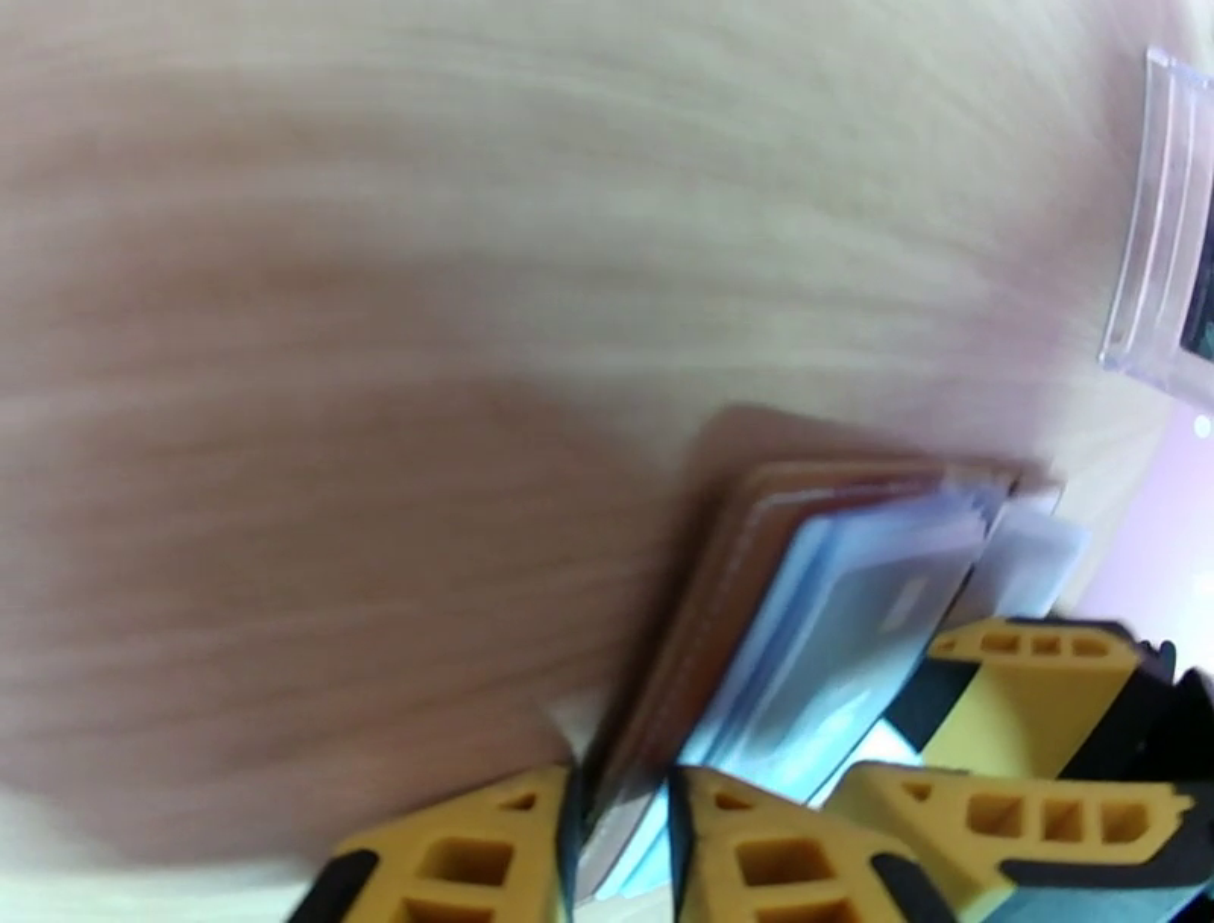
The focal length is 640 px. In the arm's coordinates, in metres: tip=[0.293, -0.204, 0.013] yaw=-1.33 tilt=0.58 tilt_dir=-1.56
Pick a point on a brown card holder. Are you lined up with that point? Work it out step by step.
Brown card holder: at (782, 495)
Spot straight below the gripper: (628, 787)
Offset right in the image ≈ 0.020 m
Offset up in the image ≈ 0.048 m
Image right, in the arm's axes = (cos(yaw), sin(yaw)) = (cos(-1.33), sin(-1.33)) = (0.238, -0.971)
Image up, in the arm's axes = (-sin(yaw), cos(yaw)) = (0.971, 0.238)
Move = offset right · image right + offset up · image up = 0.020 · (0.238, -0.971) + 0.048 · (0.971, 0.238) = (0.051, -0.008) m
New position = tip + move = (0.293, -0.204) + (0.051, -0.008) = (0.344, -0.212) m
Length of the move = √(0.051² + (-0.008)²) = 0.052 m
Lined up (within 0.02 m)? 0.052 ≥ 0.02, so no
